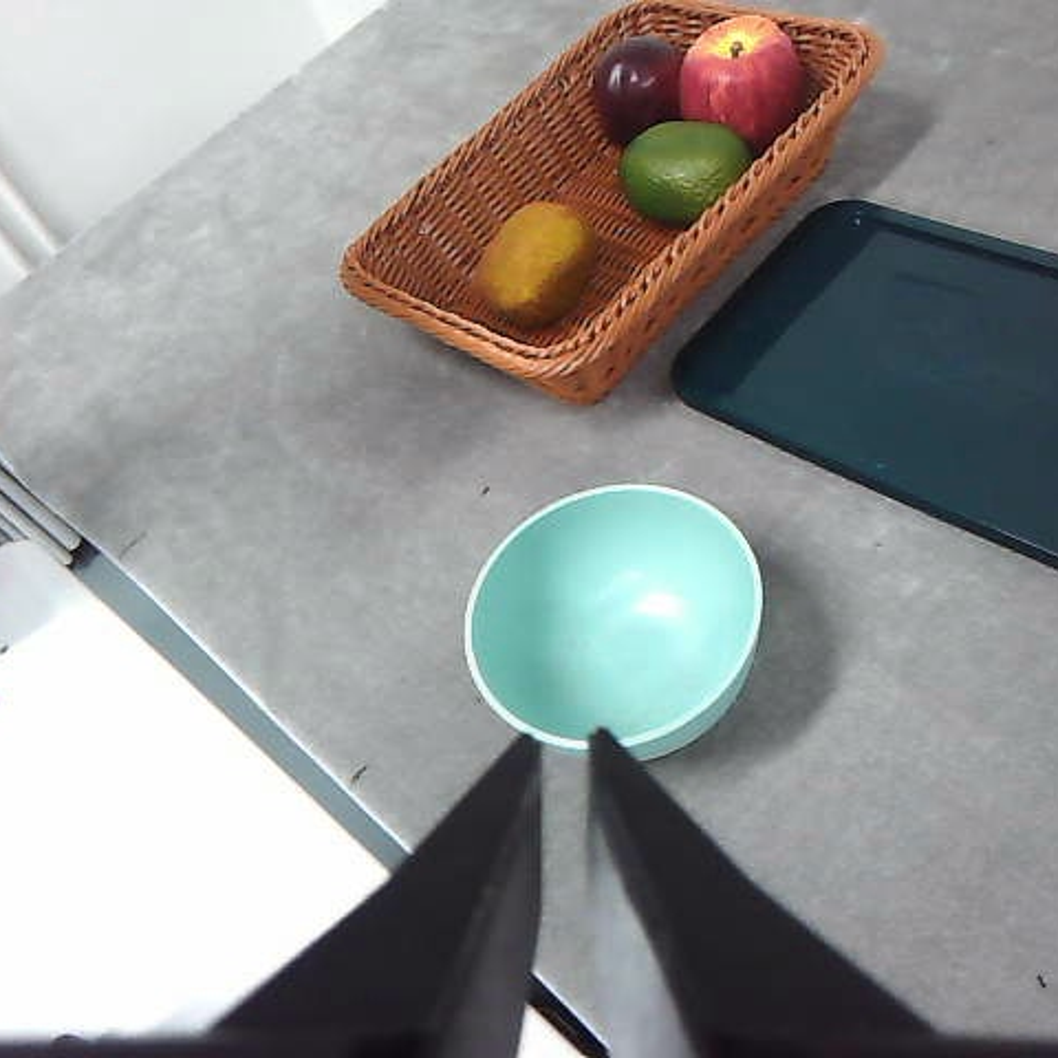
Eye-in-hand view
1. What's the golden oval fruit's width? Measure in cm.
about 5.5 cm
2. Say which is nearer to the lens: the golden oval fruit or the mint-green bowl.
the mint-green bowl
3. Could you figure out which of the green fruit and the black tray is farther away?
the green fruit
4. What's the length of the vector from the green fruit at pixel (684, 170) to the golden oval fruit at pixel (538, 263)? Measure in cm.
about 9.5 cm
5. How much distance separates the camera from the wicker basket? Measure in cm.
about 59.0 cm
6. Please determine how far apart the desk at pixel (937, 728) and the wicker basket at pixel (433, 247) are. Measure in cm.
about 38.8 cm
